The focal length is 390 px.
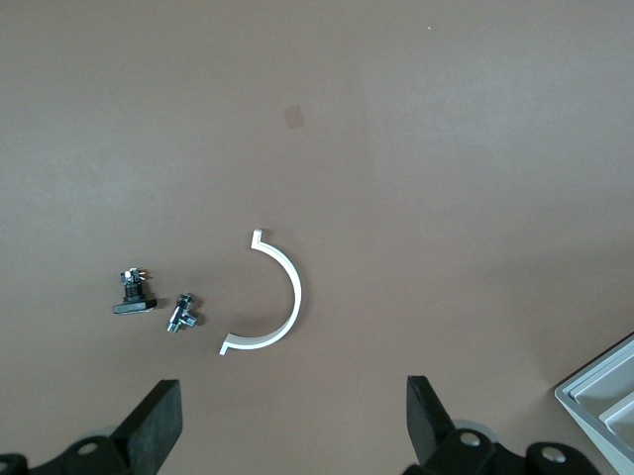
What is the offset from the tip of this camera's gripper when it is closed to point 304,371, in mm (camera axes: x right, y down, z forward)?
(-13, 137, 422)

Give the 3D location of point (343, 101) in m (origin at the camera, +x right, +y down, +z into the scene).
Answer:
(0.032, -0.193, 0.527)

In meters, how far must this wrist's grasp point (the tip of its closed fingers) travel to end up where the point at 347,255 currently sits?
0.400

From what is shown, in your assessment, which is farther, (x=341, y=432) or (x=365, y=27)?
(x=341, y=432)

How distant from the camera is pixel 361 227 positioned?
55.2 cm

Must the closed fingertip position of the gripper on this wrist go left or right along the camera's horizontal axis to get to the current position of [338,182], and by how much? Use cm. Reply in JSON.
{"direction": "right", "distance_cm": 3.6}

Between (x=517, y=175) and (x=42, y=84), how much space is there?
0.679 m

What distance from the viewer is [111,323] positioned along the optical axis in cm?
58.3

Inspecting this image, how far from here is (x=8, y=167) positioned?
0.552 metres

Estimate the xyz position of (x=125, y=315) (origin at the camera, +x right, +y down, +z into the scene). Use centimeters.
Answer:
(-29.6, 11.2, 58.0)

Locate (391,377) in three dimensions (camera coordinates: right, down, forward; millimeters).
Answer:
(109, 207, 585)

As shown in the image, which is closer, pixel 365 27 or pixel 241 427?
pixel 365 27

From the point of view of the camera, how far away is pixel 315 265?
1.844ft

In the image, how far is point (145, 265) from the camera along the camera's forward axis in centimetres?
56.8

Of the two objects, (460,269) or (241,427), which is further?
(241,427)

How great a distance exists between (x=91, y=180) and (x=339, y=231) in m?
0.366

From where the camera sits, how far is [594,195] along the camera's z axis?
1.760 feet

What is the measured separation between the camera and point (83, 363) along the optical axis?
0.593 m

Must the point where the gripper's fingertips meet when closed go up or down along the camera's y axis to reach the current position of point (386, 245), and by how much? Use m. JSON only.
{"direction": "up", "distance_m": 0.056}

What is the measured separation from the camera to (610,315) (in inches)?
22.10

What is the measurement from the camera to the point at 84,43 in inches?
20.63

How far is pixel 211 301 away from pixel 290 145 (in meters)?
0.257

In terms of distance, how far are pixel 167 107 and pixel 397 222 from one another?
362 mm

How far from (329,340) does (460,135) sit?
1.152 feet

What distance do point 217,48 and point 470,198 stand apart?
407 mm
